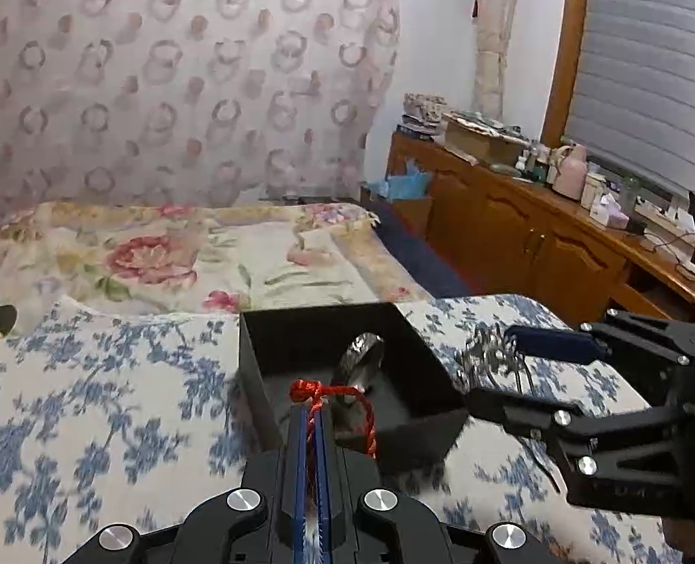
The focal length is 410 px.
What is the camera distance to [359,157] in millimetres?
2254

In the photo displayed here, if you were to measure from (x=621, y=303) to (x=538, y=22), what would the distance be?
1.556 m

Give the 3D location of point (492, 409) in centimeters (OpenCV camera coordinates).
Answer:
(6.6, 5.6, 17.0)

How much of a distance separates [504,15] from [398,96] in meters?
0.813

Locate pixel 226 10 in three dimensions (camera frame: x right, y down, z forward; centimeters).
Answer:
(-54.0, -132.4, 159.3)

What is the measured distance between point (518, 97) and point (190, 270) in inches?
75.24

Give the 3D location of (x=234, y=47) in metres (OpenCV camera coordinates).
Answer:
(-0.519, -1.156, 1.710)

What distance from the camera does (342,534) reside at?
0.228 feet

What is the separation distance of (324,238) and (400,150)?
1.211m

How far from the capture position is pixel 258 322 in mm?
301

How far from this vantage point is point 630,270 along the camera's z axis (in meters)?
1.165

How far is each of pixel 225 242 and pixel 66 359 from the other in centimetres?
91.0

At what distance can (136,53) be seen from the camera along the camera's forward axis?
4.953ft

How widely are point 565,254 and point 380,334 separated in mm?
1316

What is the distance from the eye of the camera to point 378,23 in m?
1.907

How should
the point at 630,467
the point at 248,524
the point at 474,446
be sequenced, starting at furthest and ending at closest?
the point at 474,446
the point at 630,467
the point at 248,524

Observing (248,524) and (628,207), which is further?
(628,207)

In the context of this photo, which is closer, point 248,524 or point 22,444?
point 248,524

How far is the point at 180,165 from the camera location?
6.181ft

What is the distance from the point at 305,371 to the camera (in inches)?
13.13

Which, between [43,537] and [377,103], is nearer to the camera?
[43,537]

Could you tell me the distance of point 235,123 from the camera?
1.907 meters

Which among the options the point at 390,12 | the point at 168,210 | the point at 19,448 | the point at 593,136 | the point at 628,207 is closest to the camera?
the point at 19,448
